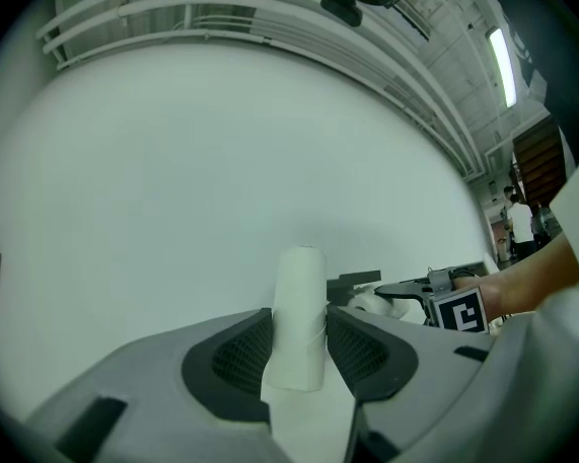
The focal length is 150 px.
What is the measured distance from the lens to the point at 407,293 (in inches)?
7.61

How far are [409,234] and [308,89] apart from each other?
30.43 inches

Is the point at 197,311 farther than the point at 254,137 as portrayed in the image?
No

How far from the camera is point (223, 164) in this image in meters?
0.32

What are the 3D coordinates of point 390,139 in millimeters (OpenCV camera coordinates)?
(553, -507, 671)

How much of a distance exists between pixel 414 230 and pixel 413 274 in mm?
171

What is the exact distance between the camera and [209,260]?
0.25 meters

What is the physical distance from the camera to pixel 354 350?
7.3cm

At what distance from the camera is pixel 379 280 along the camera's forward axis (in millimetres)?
266

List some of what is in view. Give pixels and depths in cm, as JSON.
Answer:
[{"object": "tube", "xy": [299, 317], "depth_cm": 10.5}]

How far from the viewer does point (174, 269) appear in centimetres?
22.8

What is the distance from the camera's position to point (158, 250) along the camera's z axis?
0.23 meters

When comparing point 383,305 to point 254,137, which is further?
point 254,137

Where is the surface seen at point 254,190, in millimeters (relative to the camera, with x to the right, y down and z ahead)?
(-77, -88, 321)

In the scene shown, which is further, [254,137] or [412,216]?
[412,216]

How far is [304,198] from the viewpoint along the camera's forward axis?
0.36 meters

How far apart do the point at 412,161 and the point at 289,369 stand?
1052mm

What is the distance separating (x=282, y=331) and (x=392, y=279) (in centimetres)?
41.3
